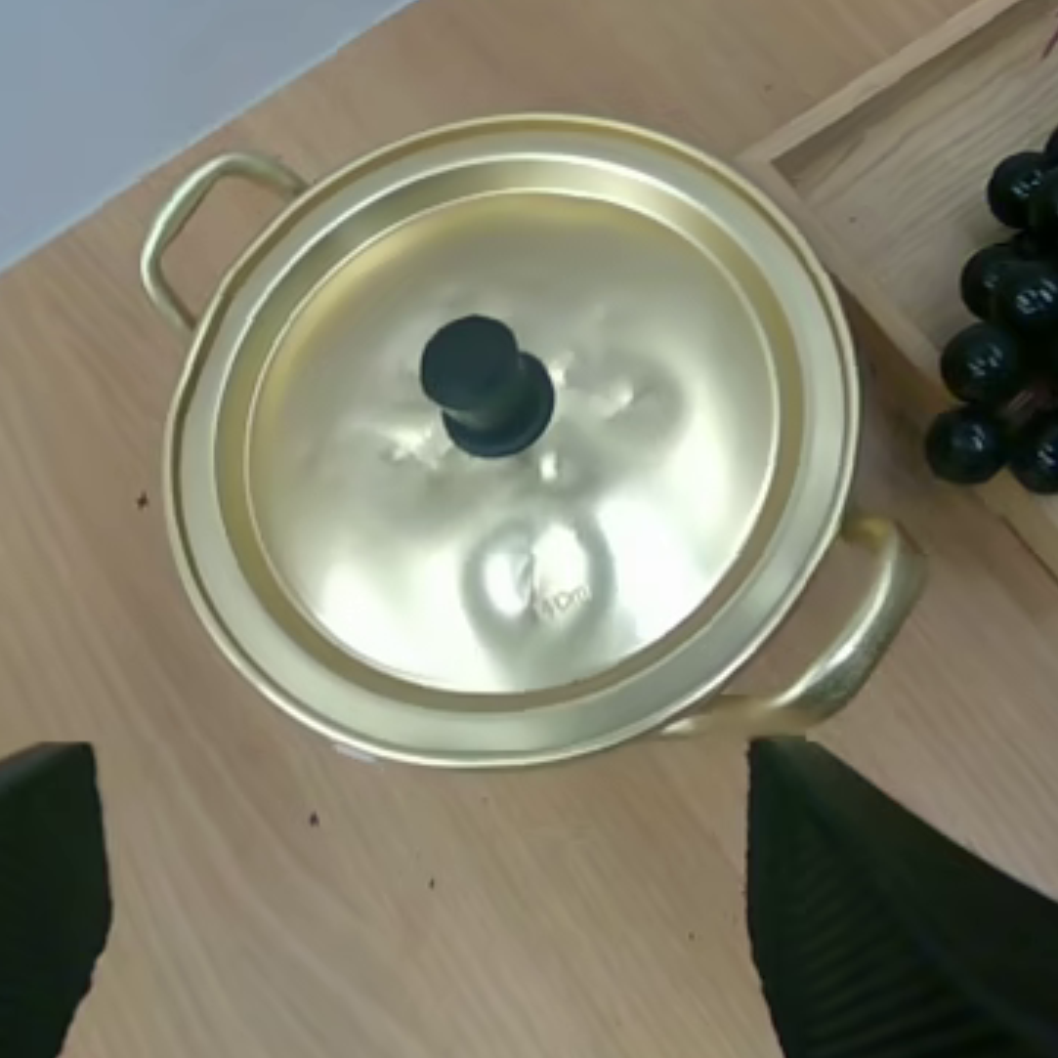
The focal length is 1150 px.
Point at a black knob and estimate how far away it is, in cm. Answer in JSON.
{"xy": [496, 397], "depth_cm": 25.0}
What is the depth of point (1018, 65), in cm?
35.3
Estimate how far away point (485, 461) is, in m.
0.269
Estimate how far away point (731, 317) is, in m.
0.276
